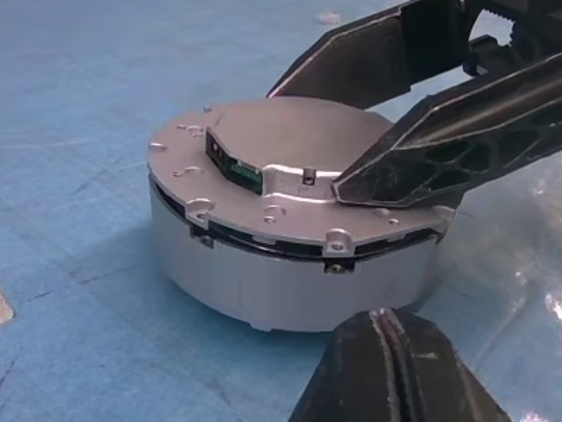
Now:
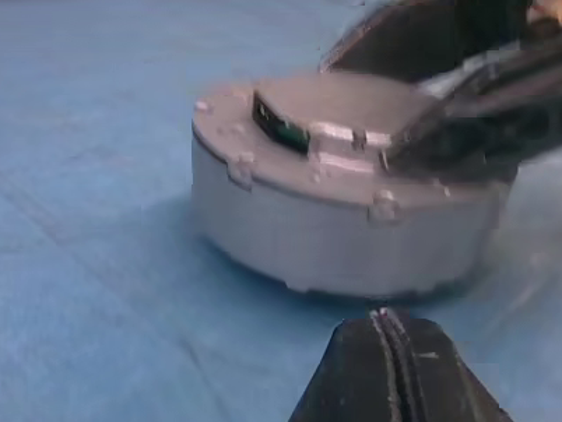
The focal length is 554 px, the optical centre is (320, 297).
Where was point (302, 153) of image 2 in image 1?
moved
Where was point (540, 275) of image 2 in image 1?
[524, 291]
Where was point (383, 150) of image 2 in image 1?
moved
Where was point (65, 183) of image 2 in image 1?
[76, 218]
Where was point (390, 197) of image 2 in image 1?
moved
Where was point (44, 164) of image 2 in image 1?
[52, 196]
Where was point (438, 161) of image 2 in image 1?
moved
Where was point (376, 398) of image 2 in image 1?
on the gripper
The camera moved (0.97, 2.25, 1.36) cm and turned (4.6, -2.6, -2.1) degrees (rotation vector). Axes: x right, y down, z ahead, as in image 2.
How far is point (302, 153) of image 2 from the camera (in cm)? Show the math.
Match in image 1: it moved, so can't triangulate
Depth by eye ≈ 13.5 cm
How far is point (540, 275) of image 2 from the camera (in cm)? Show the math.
Match in image 1: (524, 291)
Lens distortion: small
Without the rotation = (524, 291) rotated by (-4.6, 2.6, 2.1) degrees = (553, 344)
Parallax in y = 344 - 275 = 69 px
Pixels from centre = 344 - 297 = 47 px
Depth = (focal length · move down - pixels from centre · move ahead) / parallax = (554 · 2.25 - 47 · 1.36) / 69 = (1246.5 - 63.92) / 69 = 1182.58 / 69 = 17.1 cm
